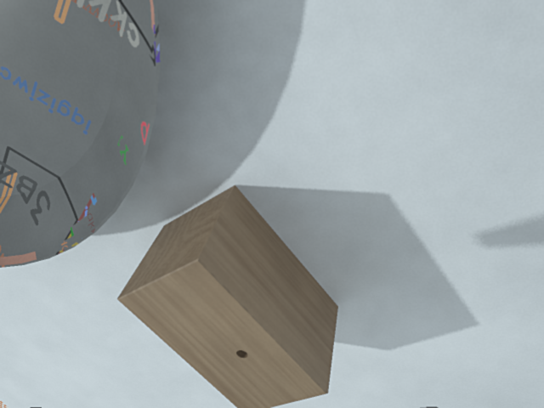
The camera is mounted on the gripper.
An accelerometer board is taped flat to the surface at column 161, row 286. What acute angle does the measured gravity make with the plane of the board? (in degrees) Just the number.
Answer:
90
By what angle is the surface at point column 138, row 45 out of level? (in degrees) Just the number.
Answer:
43
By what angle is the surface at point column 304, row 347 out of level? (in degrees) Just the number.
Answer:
90
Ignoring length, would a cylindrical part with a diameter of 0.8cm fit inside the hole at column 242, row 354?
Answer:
no
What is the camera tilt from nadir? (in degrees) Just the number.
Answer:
37
